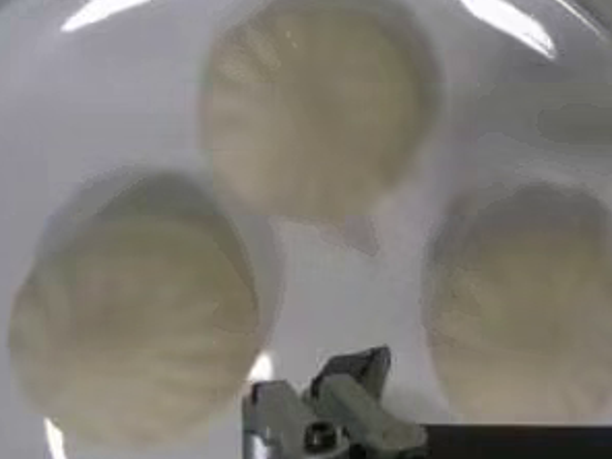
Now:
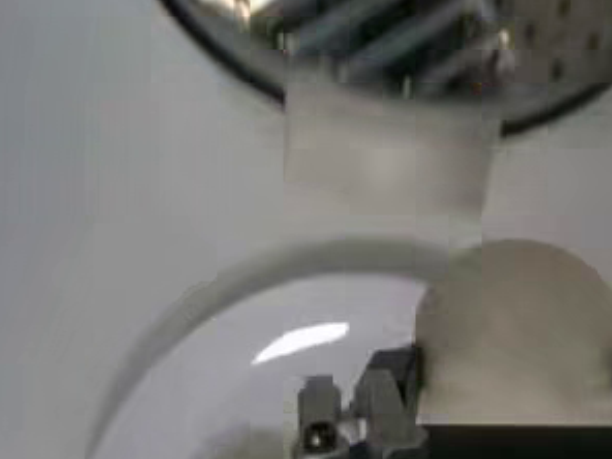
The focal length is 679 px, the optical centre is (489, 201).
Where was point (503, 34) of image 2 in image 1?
out of view
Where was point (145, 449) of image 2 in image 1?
out of view
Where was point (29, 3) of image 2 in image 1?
out of view
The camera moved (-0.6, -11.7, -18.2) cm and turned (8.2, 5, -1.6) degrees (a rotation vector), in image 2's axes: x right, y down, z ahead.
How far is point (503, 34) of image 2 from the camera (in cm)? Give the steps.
Same point in image 1: out of view, so can't triangulate
Estimated depth ≈ 33.9 cm
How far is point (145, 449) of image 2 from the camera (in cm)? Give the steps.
Same point in image 1: out of view, so can't triangulate
Estimated depth ≈ 39.6 cm
